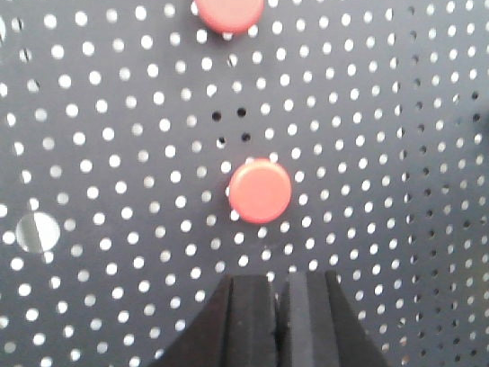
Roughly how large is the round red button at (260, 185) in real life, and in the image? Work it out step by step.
Physical size ~ 3.9 cm
Edge pixels: (260, 159), (260, 223)
Size in pixels = 223 - 159 = 64 px
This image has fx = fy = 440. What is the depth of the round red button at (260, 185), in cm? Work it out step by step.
Depth = focal length * physical size / size in pixels = 440 * 3.9 / 64 = 26.8 cm
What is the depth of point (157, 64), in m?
0.259
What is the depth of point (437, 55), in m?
0.311
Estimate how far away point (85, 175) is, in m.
0.257
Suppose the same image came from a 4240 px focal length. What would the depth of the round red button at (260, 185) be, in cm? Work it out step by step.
Depth = focal length * physical size / size in pixels = 4240 * 3.9 / 64 = 258.4 cm
